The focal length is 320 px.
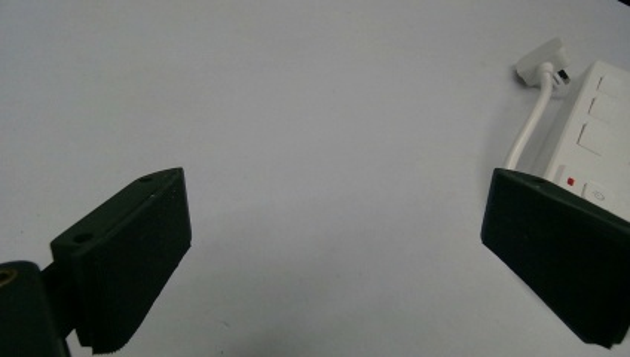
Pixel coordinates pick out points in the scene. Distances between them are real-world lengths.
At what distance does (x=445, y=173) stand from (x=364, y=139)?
55mm

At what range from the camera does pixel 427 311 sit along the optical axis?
0.476 feet

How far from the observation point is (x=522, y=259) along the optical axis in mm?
83

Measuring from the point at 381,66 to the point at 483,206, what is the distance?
0.474 ft

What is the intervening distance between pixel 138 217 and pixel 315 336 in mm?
91

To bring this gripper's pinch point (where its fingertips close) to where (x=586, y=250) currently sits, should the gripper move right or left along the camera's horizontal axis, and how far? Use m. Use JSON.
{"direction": "right", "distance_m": 0.048}

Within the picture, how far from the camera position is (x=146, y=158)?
0.17 m

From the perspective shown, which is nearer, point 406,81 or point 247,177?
point 247,177

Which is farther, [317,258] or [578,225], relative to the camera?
[317,258]

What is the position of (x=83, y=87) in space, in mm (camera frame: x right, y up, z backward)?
(-145, 57, -200)

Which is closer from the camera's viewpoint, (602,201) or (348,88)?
(602,201)

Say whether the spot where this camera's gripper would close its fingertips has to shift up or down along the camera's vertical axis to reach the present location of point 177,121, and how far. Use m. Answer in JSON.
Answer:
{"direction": "up", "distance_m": 0.037}

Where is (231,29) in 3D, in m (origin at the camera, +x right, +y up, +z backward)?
(-0.071, 0.127, -0.272)

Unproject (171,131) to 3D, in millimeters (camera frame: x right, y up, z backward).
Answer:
(-84, 28, -189)

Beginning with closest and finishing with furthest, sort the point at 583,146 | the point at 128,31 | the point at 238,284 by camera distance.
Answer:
the point at 238,284
the point at 583,146
the point at 128,31

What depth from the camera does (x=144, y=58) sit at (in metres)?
0.23

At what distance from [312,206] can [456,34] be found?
27.5 cm

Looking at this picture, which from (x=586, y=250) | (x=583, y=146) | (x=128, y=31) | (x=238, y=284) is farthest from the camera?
(x=128, y=31)

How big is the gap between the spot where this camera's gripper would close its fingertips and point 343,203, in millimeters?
65

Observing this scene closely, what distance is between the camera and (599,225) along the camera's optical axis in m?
0.07

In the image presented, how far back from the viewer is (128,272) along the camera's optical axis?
0.07 meters

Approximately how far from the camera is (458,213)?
0.603ft

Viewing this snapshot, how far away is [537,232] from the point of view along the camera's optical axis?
79 millimetres

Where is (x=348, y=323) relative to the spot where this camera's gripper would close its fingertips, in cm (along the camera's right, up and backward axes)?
(0.4, -5.9, -2.5)

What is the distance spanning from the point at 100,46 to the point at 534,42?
0.42 metres

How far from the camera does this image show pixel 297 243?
0.16 m

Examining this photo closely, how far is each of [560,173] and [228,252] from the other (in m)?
0.18
